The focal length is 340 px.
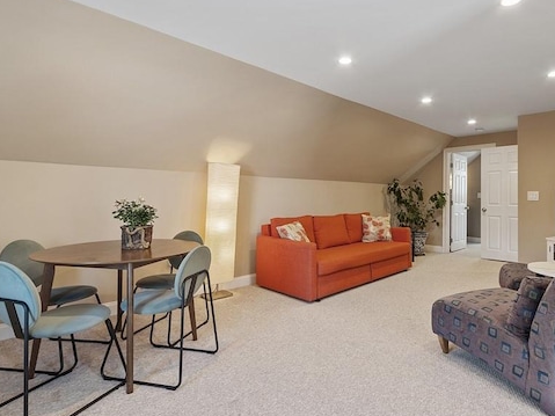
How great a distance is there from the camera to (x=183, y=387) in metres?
2.20

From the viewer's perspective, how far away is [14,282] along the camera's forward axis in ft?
6.05

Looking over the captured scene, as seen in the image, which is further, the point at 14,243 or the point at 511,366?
the point at 14,243

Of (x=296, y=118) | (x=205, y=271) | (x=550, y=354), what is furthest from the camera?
(x=296, y=118)

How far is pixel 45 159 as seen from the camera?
10.5ft

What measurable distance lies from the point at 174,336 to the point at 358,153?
377 centimetres

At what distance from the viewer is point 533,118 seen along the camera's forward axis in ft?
14.8

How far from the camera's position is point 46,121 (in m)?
2.92

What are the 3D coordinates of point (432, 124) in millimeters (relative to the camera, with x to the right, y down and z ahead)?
(2596, -1392, 5321)

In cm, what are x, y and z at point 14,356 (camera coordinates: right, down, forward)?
(-191, 108, 275)

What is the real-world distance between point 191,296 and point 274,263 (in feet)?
5.90

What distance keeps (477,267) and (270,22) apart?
5004mm

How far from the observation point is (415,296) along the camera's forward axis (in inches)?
152

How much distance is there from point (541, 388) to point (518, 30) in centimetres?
242

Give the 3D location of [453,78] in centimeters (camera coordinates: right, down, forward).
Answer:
(185, -136, 331)

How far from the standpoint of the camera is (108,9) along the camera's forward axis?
232 centimetres

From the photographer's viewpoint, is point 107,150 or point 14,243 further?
point 107,150

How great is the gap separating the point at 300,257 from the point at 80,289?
6.71ft

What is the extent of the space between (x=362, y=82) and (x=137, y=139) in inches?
93.0

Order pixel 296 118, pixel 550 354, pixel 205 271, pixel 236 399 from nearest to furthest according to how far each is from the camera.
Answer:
pixel 550 354 → pixel 236 399 → pixel 205 271 → pixel 296 118

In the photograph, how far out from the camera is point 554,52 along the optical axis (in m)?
2.61

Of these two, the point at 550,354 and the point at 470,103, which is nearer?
the point at 550,354

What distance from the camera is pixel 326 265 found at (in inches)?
150
